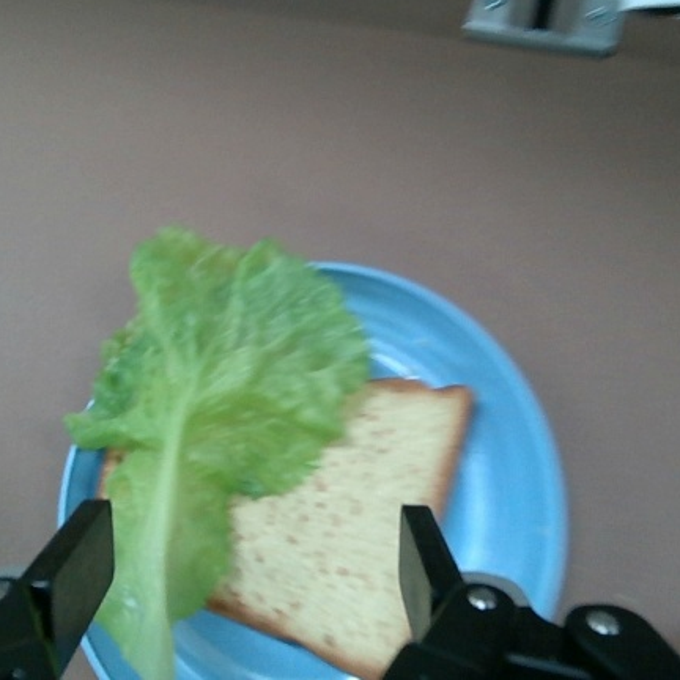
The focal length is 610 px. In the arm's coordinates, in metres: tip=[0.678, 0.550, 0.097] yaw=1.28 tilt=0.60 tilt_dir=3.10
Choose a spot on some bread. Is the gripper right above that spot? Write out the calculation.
Bread: at (312, 581)
Where the gripper would land: (304, 550)
Gap right in the image ≈ 0.002 m
Gap up in the image ≈ -0.012 m
Image right, in the arm's axes = (cos(yaw), sin(yaw)) = (cos(1.28), sin(1.28)) = (0.287, 0.958)
Image up, in the arm's axes = (-sin(yaw), cos(yaw)) = (-0.958, 0.287)
Move = gap right × image right + gap up × image up = 0.002 × (0.287, 0.958) + (-0.012) × (-0.958, 0.287) = (0.012, -0.002) m
Target = tip + move = (0.678, 0.550) + (0.012, -0.002) = (0.690, 0.548) m
Length of the move = √(0.012² + (-0.002)²) = 0.012 m
Lined up (within 0.02 m)? 0.012 < 0.02, so yes
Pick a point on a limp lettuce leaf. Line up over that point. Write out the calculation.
Limp lettuce leaf: at (227, 380)
Where the gripper would land: (304, 550)
Gap right in the image ≈ -0.025 m
Gap up in the image ≈ 0.060 m
Image right, in the arm's axes = (cos(yaw), sin(yaw)) = (cos(1.28), sin(1.28)) = (0.287, 0.958)
Image up, in the arm's axes = (-sin(yaw), cos(yaw)) = (-0.958, 0.287)
Move = gap right × image right + gap up × image up = -0.025 × (0.287, 0.958) + 0.060 × (-0.958, 0.287) = (-0.065, -0.007) m
Target = tip + move = (0.678, 0.550) + (-0.065, -0.007) = (0.613, 0.543) m
Length of the move = √((-0.065)² + (-0.007)²) = 0.065 m
Lined up to begin with (within 0.02 m)? 0.065 ≥ 0.02, so no
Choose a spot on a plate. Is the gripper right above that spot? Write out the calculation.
Plate: at (504, 523)
Where the gripper would land: (304, 550)
Gap right in the image ≈ 0.077 m
Gap up in the image ≈ 0.008 m
Image right, in the arm's axes = (cos(yaw), sin(yaw)) = (cos(1.28), sin(1.28)) = (0.287, 0.958)
Image up, in the arm's axes = (-sin(yaw), cos(yaw)) = (-0.958, 0.287)
Move = gap right × image right + gap up × image up = 0.077 × (0.287, 0.958) + 0.008 × (-0.958, 0.287) = (0.014, 0.076) m
Target = tip + move = (0.678, 0.550) + (0.014, 0.076) = (0.692, 0.626) m
Length of the move = √(0.014² + 0.076²) = 0.077 m
Lined up (within 0.02 m)? 0.077 ≥ 0.02, so no
